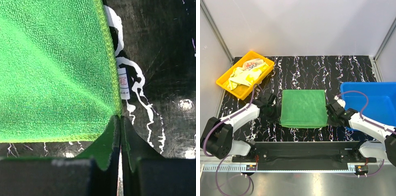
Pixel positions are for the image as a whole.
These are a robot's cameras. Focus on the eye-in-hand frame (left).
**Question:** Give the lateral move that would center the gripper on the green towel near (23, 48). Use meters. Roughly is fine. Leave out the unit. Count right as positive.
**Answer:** -0.07

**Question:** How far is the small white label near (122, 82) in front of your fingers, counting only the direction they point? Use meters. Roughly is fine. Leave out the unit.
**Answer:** 0.03

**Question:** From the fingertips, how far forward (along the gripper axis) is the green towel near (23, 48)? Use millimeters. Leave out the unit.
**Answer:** 46

